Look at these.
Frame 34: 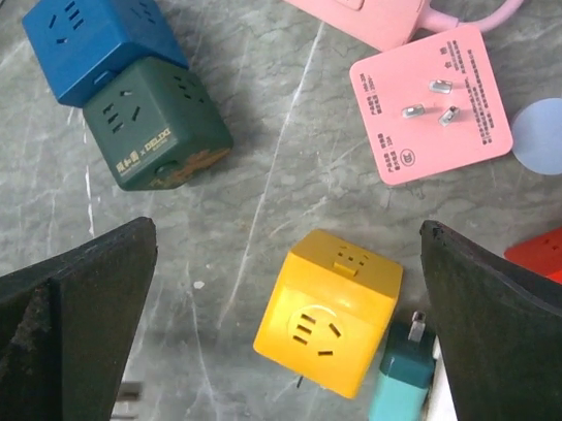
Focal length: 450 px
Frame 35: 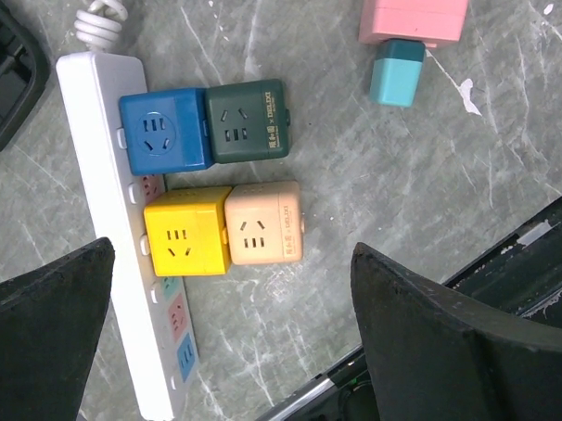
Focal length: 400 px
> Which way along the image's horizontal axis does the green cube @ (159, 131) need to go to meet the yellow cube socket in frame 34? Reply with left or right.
Right
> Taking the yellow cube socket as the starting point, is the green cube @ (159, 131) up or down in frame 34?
Up
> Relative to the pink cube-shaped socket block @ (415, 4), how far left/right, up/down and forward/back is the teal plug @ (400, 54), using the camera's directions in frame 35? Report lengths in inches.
Left by 0.1 inches, down by 1.1 inches and forward by 0.7 inches
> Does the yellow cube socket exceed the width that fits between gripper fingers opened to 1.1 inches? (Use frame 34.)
Yes
